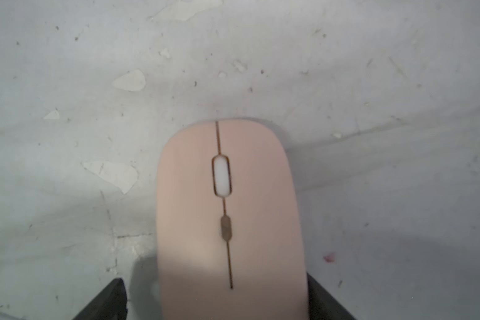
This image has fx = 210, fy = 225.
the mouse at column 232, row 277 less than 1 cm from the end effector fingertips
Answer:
no
